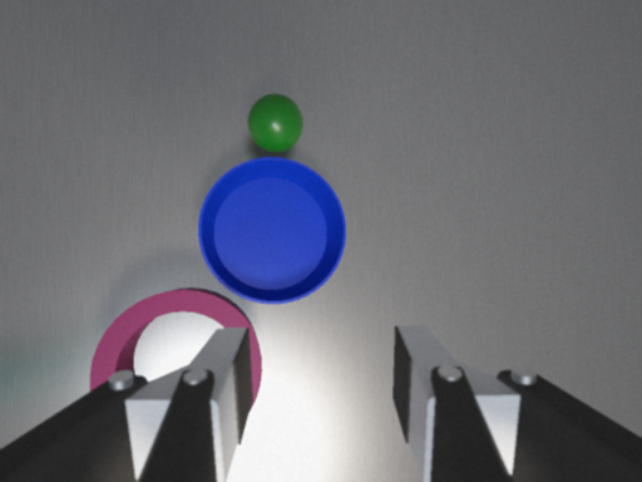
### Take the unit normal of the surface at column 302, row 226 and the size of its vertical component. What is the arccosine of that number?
~0 deg

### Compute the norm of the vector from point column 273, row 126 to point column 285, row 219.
~3 inches

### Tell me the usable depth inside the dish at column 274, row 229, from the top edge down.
~1 inch

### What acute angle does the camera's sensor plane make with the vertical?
~77 deg

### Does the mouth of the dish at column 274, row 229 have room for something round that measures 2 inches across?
yes

